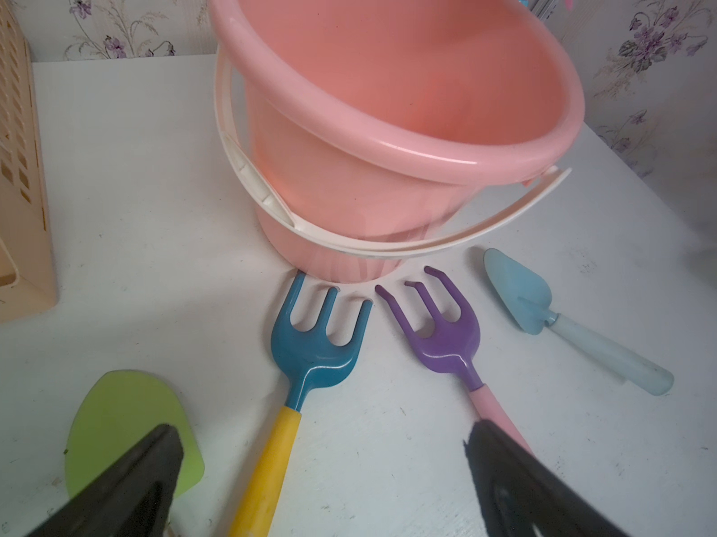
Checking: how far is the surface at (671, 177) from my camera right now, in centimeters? Estimated at 60.8 centimeters.
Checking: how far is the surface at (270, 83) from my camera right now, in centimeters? Estimated at 11.6 centimeters.
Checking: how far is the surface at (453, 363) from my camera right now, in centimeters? Estimated at 27.6 centimeters.
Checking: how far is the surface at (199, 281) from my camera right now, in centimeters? Estimated at 24.9 centimeters.
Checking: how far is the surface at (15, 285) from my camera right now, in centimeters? Estimated at 16.7 centimeters.
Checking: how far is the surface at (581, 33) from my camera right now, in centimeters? Estimated at 64.1 centimeters.
